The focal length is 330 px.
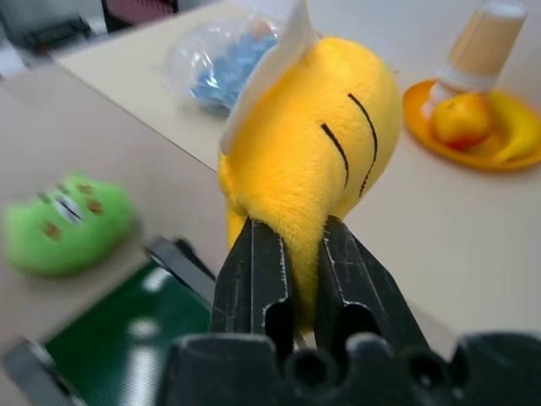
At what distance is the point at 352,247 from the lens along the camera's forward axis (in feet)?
0.242

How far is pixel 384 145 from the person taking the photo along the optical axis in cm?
11.5

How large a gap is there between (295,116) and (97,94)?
49.0 centimetres

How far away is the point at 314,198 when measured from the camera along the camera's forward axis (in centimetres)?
8.3

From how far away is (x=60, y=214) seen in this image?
0.896ft

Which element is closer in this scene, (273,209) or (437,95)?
(273,209)

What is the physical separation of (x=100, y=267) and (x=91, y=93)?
31.4 cm

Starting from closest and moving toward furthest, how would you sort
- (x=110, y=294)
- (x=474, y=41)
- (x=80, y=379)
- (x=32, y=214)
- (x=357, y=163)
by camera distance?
(x=357, y=163) < (x=80, y=379) < (x=110, y=294) < (x=32, y=214) < (x=474, y=41)

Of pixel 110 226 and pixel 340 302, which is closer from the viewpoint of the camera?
pixel 340 302

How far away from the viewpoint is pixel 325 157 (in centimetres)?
9.3

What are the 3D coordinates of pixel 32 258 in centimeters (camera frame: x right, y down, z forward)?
(-18.6, 4.5, 26.4)

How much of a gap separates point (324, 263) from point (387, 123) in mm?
66

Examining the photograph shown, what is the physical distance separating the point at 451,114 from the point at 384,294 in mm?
399

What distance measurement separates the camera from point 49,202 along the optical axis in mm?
277

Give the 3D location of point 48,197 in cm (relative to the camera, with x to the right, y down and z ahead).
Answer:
(-18.4, -0.4, 28.1)

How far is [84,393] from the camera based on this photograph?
0.175 metres

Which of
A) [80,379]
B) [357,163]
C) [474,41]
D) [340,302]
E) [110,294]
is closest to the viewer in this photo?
[340,302]

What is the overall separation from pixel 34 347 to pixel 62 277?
0.367 ft

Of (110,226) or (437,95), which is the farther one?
(437,95)

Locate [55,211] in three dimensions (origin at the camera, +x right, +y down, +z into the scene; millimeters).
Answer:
(-173, 8, 273)

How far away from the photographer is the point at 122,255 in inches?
12.06

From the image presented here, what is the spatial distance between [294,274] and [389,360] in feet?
0.087

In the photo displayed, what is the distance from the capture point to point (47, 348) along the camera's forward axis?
0.189m
